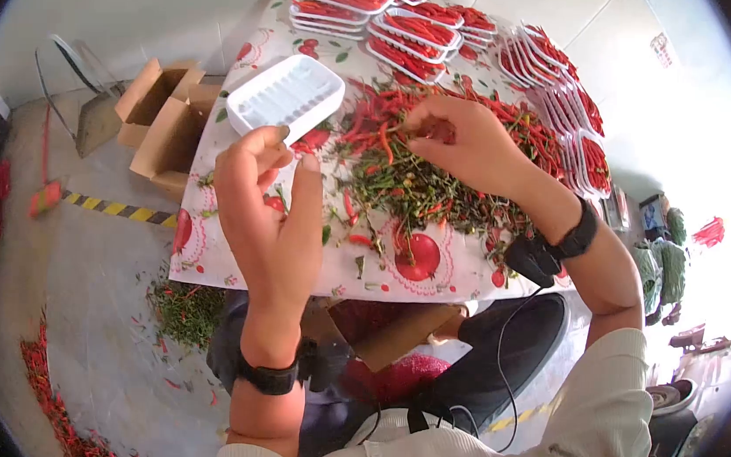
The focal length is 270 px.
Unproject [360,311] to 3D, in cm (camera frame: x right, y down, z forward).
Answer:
(-1.2, 22.7, 70.9)

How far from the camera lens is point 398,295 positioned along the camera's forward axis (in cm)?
30.0

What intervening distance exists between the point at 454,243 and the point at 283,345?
0.244m

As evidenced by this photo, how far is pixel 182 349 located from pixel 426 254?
73.9 cm

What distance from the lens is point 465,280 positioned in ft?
1.077

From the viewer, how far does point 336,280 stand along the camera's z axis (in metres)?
0.284

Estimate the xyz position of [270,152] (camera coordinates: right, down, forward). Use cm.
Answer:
(-7.0, -5.5, 18.4)

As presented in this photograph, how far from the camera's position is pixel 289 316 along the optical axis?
17.6 centimetres

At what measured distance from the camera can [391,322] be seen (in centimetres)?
66.1

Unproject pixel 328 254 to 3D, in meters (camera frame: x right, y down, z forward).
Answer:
(-0.040, 0.028, 0.290)

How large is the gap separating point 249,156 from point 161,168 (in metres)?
0.630

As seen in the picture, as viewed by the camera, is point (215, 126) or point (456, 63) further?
point (456, 63)

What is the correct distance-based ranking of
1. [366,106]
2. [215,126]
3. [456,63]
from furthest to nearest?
1. [456,63]
2. [366,106]
3. [215,126]

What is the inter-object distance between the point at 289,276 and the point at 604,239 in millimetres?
276

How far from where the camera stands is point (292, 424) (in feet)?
0.770

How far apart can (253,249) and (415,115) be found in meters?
0.187

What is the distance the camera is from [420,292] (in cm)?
30.8

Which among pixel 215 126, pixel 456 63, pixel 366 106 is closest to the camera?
pixel 215 126

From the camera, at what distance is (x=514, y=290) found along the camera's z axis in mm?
346

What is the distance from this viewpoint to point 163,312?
60.2 centimetres

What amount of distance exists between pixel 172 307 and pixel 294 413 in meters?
0.620

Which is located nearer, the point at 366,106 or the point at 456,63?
the point at 366,106
